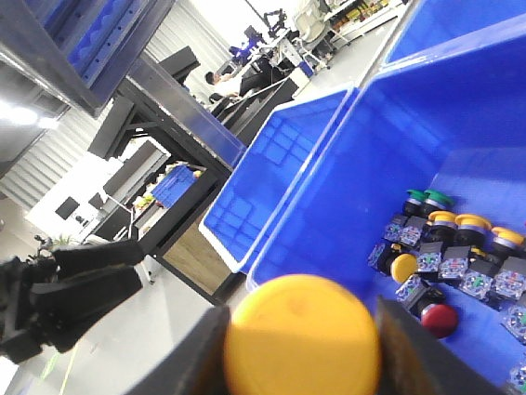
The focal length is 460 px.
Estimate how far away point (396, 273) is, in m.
0.55
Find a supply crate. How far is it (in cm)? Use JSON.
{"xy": [439, 20], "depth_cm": 62.1}
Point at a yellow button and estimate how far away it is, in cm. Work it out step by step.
Location: (302, 350)
Endpoints: (224, 358), (379, 358)
Size in pixels = 379 - 224 = 155 px
Actual size ≈ 3.5 cm
Distance = focal length * actual size / size in pixels = 460 * 3.5 / 155 = 10.4 cm
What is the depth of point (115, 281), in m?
0.36
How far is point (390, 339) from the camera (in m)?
0.10
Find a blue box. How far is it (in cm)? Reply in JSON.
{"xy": [240, 220], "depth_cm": 103.7}
